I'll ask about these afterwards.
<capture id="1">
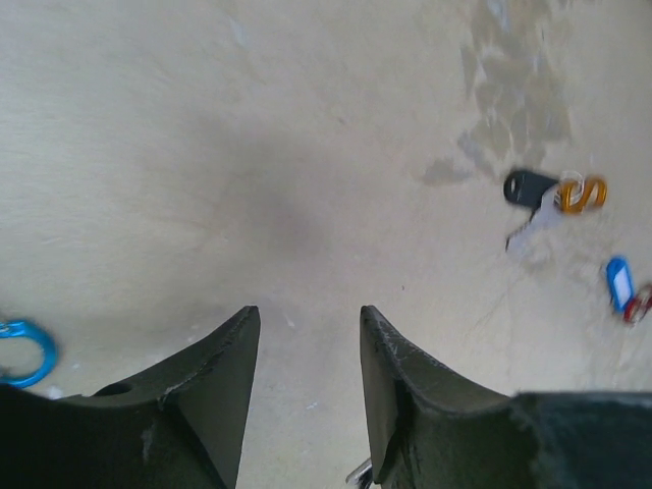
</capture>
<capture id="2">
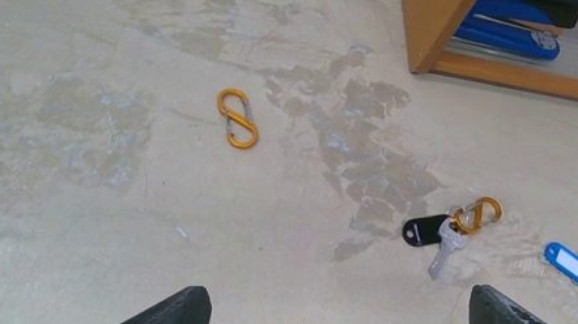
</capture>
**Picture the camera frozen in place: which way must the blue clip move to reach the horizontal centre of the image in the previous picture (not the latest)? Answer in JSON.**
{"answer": "left"}

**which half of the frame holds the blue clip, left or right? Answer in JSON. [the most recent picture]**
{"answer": "right"}

